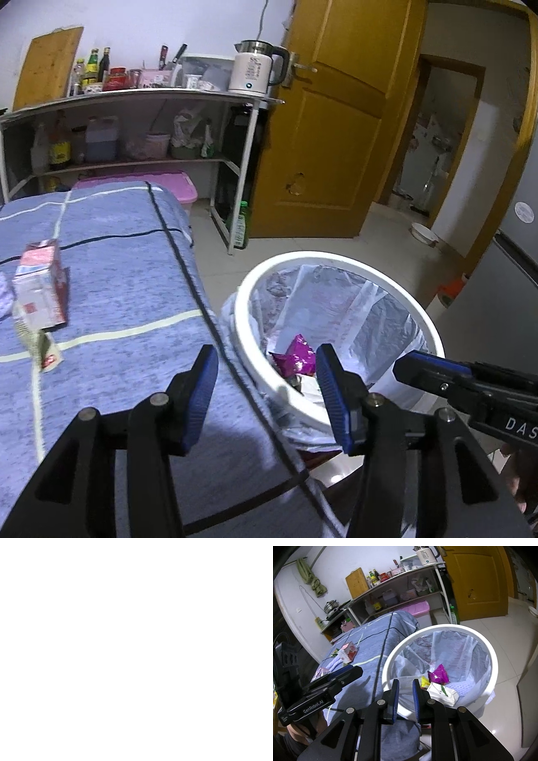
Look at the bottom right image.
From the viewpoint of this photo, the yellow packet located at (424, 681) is 0.31 m away.
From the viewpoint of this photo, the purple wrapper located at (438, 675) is 0.28 m away.
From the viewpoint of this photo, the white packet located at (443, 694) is 0.25 m away.
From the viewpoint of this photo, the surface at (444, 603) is 1.12 m away.
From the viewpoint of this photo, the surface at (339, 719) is 0.05 m away.
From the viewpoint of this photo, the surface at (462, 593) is 0.79 m away.
